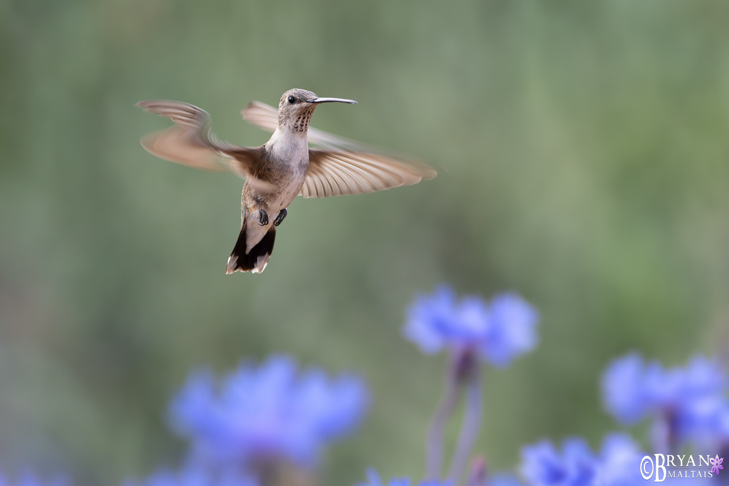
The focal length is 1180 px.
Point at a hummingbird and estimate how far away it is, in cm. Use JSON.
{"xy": [276, 163], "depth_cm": 44.8}
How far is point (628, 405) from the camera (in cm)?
55.9
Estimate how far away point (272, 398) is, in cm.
48.7
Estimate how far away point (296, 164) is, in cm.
44.7
